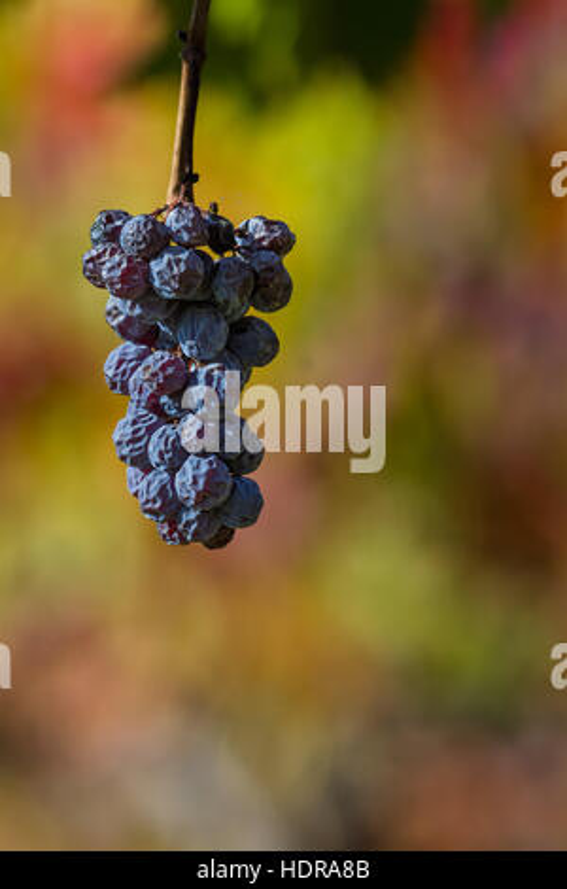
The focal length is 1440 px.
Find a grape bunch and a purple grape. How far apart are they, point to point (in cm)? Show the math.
Grape bunch: at (189, 358), depth ≈ 32.4 cm
Purple grape: at (233, 286), depth ≈ 31.0 cm
Difference in the image plane ≈ 1.8 cm
Depth difference = 32.4 − 31.0 = 1.4 cm
Distance = √(difference in the image plane² + depth difference²) = √(1.8² + 1.4²) = 2.3 cm
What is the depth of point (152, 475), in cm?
32.0
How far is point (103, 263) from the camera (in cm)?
31.5
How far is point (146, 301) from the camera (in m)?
0.315
